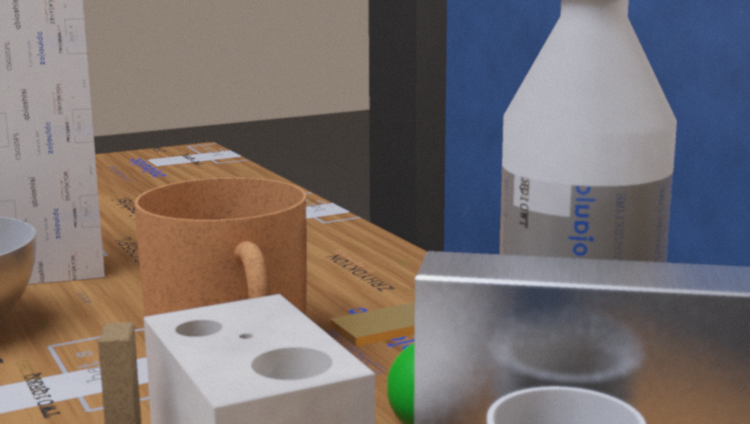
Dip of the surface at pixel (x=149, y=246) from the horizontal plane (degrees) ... 89
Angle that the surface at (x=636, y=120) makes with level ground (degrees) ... 62
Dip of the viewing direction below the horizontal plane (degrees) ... 16
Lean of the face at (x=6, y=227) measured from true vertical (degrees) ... 3
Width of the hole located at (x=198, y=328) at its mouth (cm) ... 1.9
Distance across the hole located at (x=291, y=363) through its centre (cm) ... 3.1
